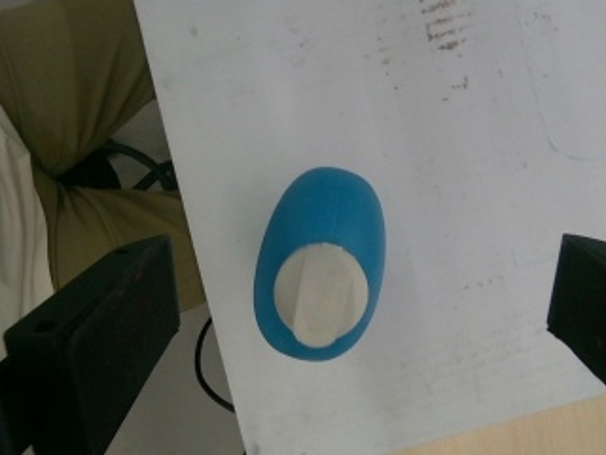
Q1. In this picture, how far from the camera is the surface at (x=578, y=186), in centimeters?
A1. 33.3 cm.

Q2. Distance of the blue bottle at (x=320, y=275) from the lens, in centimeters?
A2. 13.8 cm.

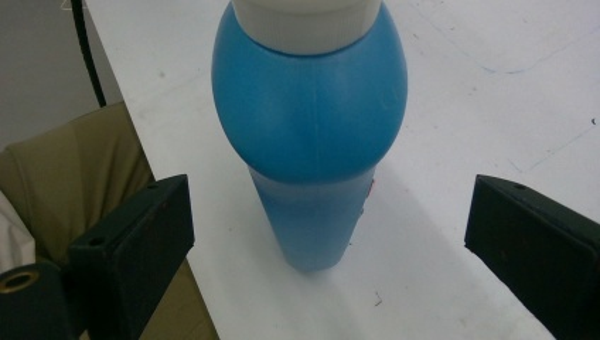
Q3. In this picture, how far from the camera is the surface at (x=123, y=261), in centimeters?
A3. 6.1 cm.

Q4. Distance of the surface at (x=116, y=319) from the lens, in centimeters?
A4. 6.1 cm.

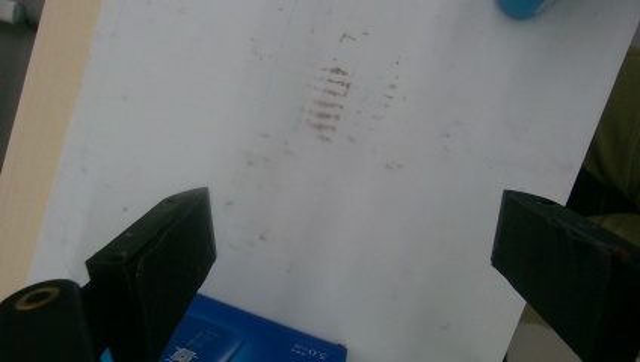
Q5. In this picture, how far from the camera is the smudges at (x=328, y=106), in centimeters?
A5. 32.0 cm.

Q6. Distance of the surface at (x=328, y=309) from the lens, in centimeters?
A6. 32.5 cm.

